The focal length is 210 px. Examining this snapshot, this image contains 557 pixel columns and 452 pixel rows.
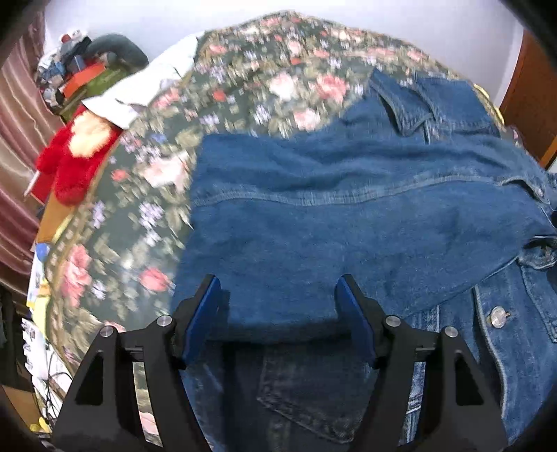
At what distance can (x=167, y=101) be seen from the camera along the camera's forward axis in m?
0.258

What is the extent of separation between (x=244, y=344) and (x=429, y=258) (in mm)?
141

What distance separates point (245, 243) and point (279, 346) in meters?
0.077

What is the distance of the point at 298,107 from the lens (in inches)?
10.11

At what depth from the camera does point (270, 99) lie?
10.43 inches

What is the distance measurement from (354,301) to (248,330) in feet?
0.248

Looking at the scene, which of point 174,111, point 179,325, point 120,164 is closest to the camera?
point 179,325

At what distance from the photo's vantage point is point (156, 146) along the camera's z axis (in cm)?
22.6

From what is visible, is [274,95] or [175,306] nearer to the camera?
[175,306]

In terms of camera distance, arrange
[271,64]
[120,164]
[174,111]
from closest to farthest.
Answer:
[120,164]
[174,111]
[271,64]

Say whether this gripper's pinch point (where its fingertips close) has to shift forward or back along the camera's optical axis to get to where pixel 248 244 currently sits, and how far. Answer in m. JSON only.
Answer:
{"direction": "forward", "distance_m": 0.025}

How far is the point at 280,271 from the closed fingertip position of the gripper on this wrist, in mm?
18

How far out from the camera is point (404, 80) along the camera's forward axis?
0.224 meters

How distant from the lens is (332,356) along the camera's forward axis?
0.374 ft

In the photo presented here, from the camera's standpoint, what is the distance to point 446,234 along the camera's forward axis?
12.2 centimetres

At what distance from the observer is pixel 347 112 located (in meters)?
0.204

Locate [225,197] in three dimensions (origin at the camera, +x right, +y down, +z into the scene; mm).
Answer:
(-43, -22, 169)

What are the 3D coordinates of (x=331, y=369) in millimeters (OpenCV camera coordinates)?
(33, 91, 108)

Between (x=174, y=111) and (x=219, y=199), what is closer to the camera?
(x=219, y=199)

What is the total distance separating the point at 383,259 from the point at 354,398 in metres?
0.097

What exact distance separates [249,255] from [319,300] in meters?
0.059

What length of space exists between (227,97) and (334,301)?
315 mm

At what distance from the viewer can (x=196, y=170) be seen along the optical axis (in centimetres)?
18.7

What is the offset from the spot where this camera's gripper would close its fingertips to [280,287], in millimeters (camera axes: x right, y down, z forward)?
(2, 9, 13)

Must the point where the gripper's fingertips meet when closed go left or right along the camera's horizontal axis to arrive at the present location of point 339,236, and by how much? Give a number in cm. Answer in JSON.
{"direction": "right", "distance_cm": 4.5}

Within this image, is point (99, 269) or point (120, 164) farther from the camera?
point (120, 164)

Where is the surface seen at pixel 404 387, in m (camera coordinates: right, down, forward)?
(0.037, 0.048, 0.040)
